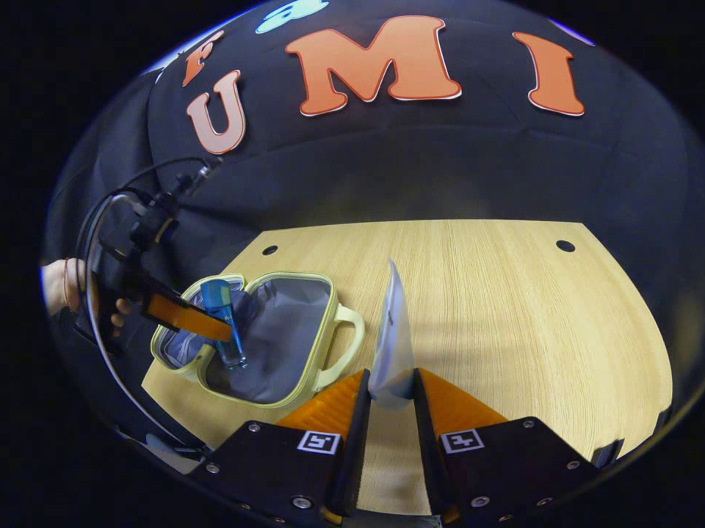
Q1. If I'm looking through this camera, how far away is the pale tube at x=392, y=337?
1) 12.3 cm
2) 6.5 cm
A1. 1

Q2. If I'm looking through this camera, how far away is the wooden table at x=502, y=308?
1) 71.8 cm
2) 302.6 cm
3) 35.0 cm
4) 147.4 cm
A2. 3

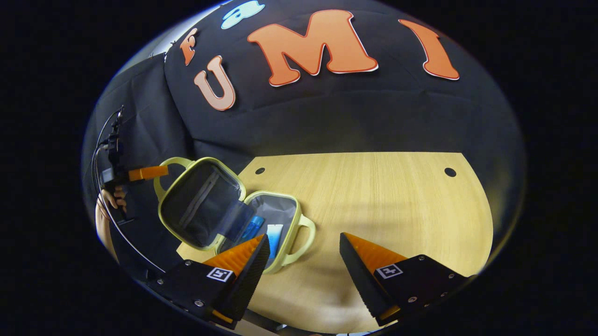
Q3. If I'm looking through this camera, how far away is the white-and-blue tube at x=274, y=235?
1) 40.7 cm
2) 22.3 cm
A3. 1

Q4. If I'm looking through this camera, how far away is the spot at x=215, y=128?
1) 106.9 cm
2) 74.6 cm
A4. 2

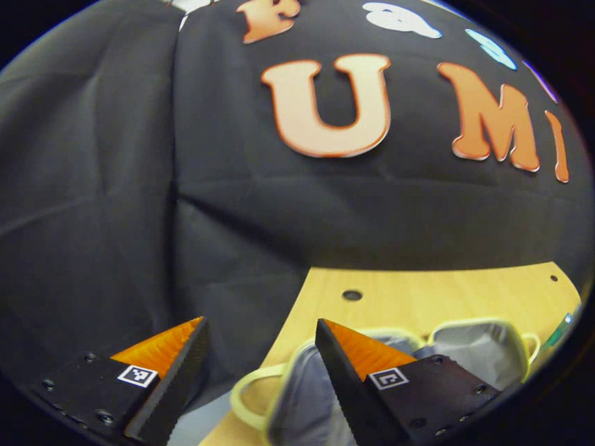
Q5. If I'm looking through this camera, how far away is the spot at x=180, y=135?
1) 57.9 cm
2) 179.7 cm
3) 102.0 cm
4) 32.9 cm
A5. 1

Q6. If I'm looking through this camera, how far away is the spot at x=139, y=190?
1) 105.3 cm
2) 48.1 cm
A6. 2

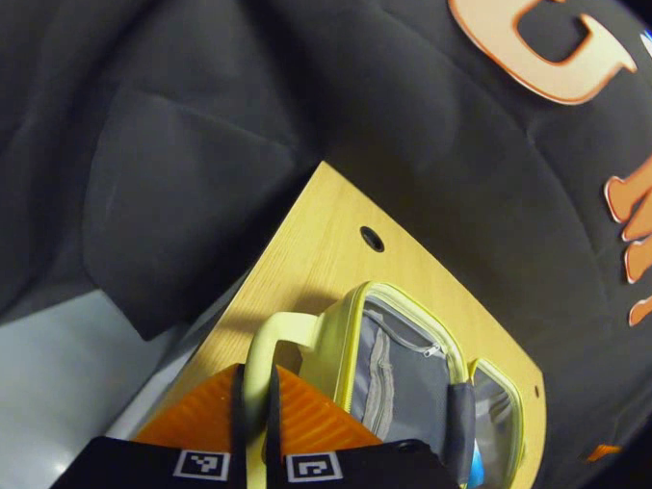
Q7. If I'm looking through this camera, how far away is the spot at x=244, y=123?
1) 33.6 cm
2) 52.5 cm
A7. 2

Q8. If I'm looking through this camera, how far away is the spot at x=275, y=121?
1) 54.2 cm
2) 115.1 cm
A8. 1

